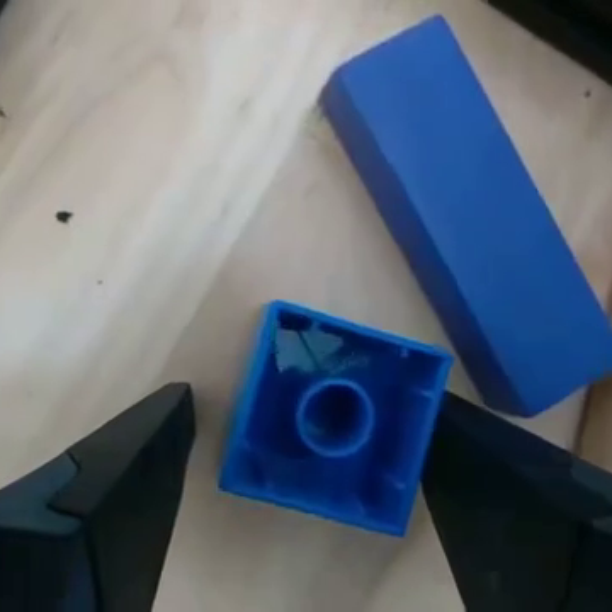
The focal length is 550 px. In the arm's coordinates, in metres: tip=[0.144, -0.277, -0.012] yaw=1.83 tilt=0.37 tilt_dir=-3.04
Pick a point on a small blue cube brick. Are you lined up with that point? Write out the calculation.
Small blue cube brick: at (332, 419)
Spot straight below the gripper: (298, 403)
Gap right in the image: about 0.003 m
Gap up in the image: about -0.001 m
Image right, in the arm's axes = (cos(yaw), sin(yaw)) = (cos(1.83), sin(1.83)) = (-0.256, 0.967)
Image up, in the arm's axes = (-sin(yaw), cos(yaw)) = (-0.967, -0.256)
Move = gap right * image right + gap up * image up = 0.003 * (-0.256, 0.967) + (-0.001) * (-0.967, -0.256) = (0.000, 0.003) m
New position = tip + move = (0.144, -0.277) + (0.000, 0.003) = (0.144, -0.274) m
Distance to move = sqrt(0.000^2 + 0.003^2) = 0.003 m
Lined up (within 0.02 m)? 0.003 < 0.02, so yes
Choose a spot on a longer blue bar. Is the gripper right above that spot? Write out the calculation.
Longer blue bar: at (473, 211)
Spot straight below the gripper: (298, 403)
Gap right in the image: about 0.030 m
Gap up in the image: about 0.035 m
Image right, in the arm's axes = (cos(yaw), sin(yaw)) = (cos(1.83), sin(1.83)) = (-0.256, 0.967)
Image up, in the arm's axes = (-sin(yaw), cos(yaw)) = (-0.967, -0.256)
Move = gap right * image right + gap up * image up = 0.030 * (-0.256, 0.967) + 0.035 * (-0.967, -0.256) = (-0.042, 0.020) m
New position = tip + move = (0.144, -0.277) + (-0.042, 0.020) = (0.102, -0.257) m
Distance to move = sqrt((-0.042)^2 + 0.020^2) = 0.047 m
Lined up (within 0.02 m)? 0.047 >= 0.02, so no
